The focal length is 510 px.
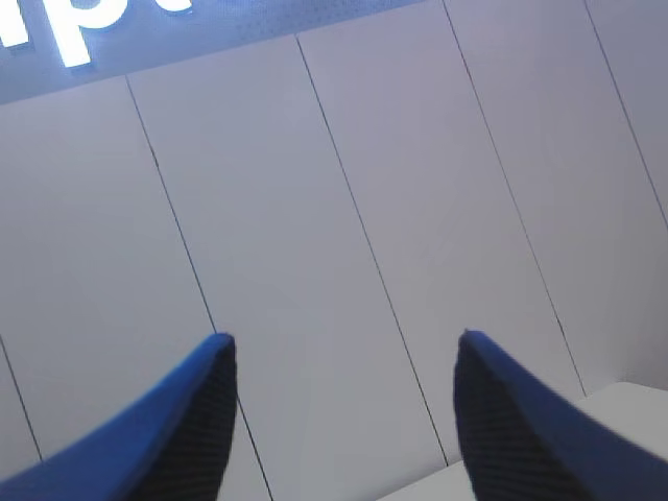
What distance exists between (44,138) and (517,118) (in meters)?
1.062

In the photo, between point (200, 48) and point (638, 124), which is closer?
point (200, 48)

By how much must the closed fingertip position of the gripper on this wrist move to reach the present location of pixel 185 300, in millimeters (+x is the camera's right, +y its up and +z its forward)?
(-318, -110, 965)

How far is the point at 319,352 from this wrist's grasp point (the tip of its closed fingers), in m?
1.039

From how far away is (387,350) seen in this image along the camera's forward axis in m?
1.162

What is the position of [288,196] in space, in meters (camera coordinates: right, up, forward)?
(-0.103, 0.081, 1.141)

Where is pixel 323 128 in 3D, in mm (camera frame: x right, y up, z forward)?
(-27, 237, 1167)

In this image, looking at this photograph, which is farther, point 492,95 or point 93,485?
point 492,95

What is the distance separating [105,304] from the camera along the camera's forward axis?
1.056 metres

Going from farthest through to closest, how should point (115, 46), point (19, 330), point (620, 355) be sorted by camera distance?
point (620, 355) > point (115, 46) > point (19, 330)

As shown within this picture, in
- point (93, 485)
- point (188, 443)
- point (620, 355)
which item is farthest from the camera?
point (620, 355)

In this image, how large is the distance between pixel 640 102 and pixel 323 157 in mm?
846

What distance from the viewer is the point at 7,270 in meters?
1.025

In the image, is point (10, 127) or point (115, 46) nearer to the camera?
point (10, 127)

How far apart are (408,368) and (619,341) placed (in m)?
0.547

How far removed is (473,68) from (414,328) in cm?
64.1

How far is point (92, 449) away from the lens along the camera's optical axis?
7.5 cm

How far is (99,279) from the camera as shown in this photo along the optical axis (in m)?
1.056

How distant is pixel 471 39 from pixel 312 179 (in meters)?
0.528

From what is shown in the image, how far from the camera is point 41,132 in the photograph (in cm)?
104.8

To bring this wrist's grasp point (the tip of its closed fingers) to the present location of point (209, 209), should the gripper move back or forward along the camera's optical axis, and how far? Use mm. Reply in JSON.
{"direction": "forward", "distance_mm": 985}

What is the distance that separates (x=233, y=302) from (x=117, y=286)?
23.5cm

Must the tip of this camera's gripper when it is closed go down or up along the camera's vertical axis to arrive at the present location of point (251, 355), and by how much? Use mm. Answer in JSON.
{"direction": "down", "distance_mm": 231}

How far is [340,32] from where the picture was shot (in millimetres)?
1191

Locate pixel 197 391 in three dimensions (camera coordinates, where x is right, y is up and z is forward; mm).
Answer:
(-24, -28, 92)

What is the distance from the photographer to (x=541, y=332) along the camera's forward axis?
1.239 m

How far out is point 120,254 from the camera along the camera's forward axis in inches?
41.98
